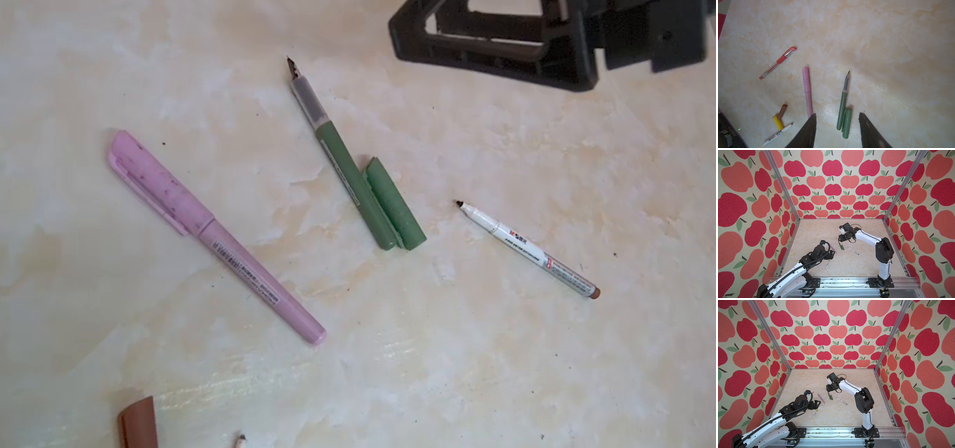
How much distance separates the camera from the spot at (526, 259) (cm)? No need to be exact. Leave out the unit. 33
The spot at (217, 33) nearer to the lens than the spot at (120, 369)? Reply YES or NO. NO
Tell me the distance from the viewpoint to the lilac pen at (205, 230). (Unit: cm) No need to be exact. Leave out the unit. 23
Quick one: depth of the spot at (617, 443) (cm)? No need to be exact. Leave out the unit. 32
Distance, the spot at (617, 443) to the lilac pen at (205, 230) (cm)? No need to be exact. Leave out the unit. 31
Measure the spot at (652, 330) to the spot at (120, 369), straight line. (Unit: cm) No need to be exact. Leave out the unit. 39
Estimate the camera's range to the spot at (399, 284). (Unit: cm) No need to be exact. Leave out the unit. 28
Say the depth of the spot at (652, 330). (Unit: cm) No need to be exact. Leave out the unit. 37
